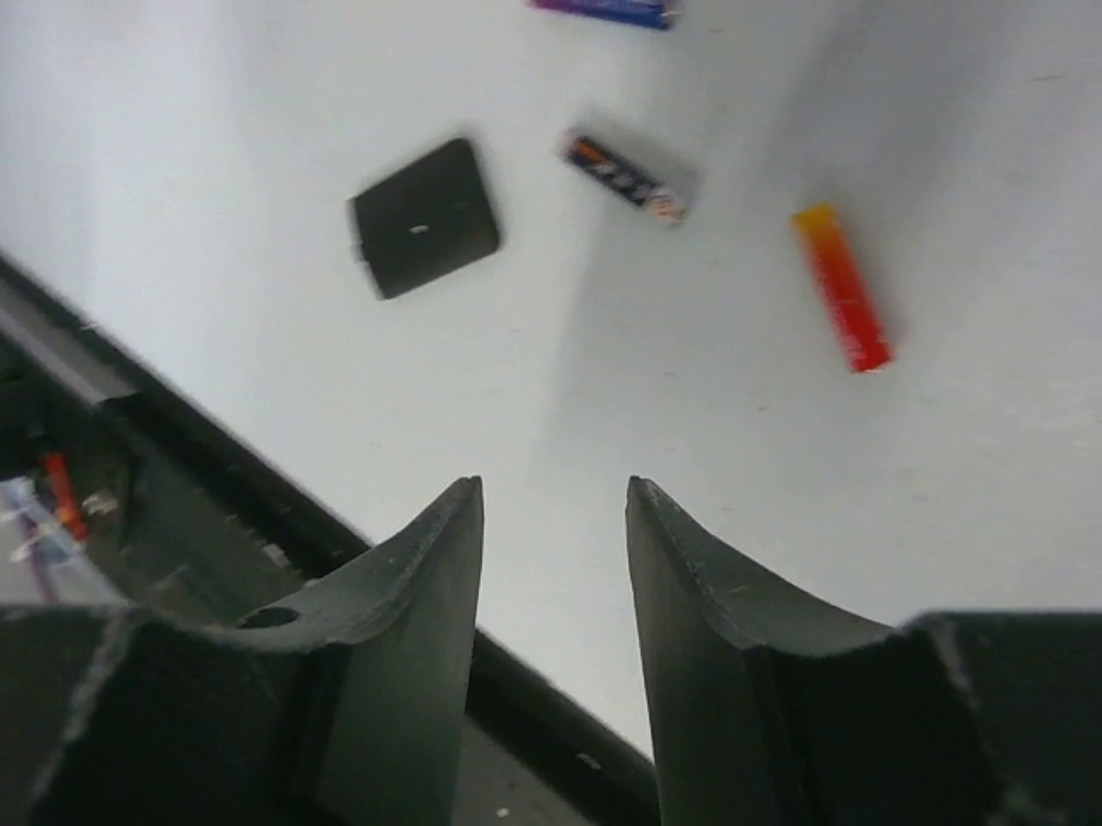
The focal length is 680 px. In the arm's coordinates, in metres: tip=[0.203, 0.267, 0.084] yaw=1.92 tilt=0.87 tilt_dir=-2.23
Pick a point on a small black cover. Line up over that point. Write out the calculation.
Small black cover: pixel (426, 224)
Spot straight below the gripper: (671, 438)
Gap right in the picture ≈ -0.083 m
Gap up in the picture ≈ 0.067 m
Picture right, in the arm's axes = (cos(yaw), sin(yaw)) = (cos(1.92), sin(1.92)) = (-0.342, 0.940)
Picture up, in the arm's axes = (-sin(yaw), cos(yaw)) = (-0.940, -0.342)
Move = gap right × picture right + gap up × picture up = -0.083 × (-0.342, 0.940) + 0.067 × (-0.940, -0.342) = (-0.035, -0.101) m
Target = tip + move = (0.203, 0.267) + (-0.035, -0.101) = (0.168, 0.166) m
Length of the move = √((-0.035)² + (-0.101)²) = 0.107 m
Already lined up (within 0.02 m)? 0.107 ≥ 0.02, so no
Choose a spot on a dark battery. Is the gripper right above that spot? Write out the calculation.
Dark battery: pixel (591, 155)
Spot straight below the gripper: (671, 438)
Gap right in the picture ≈ -0.019 m
Gap up in the picture ≈ 0.082 m
Picture right, in the arm's axes = (cos(yaw), sin(yaw)) = (cos(1.92), sin(1.92)) = (-0.342, 0.940)
Picture up, in the arm's axes = (-sin(yaw), cos(yaw)) = (-0.940, -0.342)
Move = gap right × picture right + gap up × picture up = -0.019 × (-0.342, 0.940) + 0.082 × (-0.940, -0.342) = (-0.071, -0.046) m
Target = tip + move = (0.203, 0.267) + (-0.071, -0.046) = (0.132, 0.221) m
Length of the move = √((-0.071)² + (-0.046)²) = 0.085 m
Lined up (within 0.02 m)? 0.085 ≥ 0.02, so no
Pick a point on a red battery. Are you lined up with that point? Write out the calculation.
Red battery: pixel (817, 224)
Spot straight below the gripper: (671, 438)
Gap right in the picture ≈ 0.041 m
Gap up in the picture ≈ 0.060 m
Picture right, in the arm's axes = (cos(yaw), sin(yaw)) = (cos(1.92), sin(1.92)) = (-0.342, 0.940)
Picture up, in the arm's axes = (-sin(yaw), cos(yaw)) = (-0.940, -0.342)
Move = gap right × picture right + gap up × picture up = 0.041 × (-0.342, 0.940) + 0.060 × (-0.940, -0.342) = (-0.070, 0.018) m
Target = tip + move = (0.203, 0.267) + (-0.070, 0.018) = (0.133, 0.285) m
Length of the move = √((-0.070)² + 0.018²) = 0.072 m
Lined up (within 0.02 m)? 0.072 ≥ 0.02, so no
